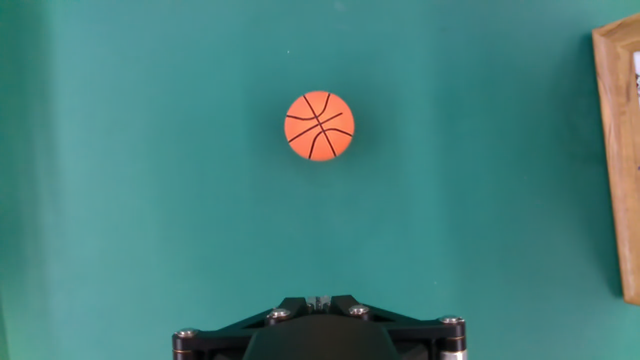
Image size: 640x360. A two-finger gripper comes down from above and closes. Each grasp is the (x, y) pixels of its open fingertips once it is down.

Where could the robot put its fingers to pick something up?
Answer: [[274, 127], [364, 127]]

